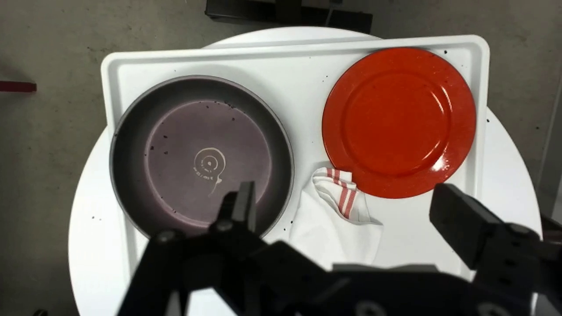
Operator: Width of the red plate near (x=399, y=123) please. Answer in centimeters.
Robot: 26.0 centimeters
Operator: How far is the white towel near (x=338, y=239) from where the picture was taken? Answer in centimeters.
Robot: 60.8 centimeters
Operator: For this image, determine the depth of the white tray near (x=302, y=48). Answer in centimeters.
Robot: 54.5 centimeters
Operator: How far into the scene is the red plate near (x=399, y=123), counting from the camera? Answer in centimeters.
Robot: 56.8 centimeters
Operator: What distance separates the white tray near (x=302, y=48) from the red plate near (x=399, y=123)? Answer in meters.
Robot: 0.213 meters
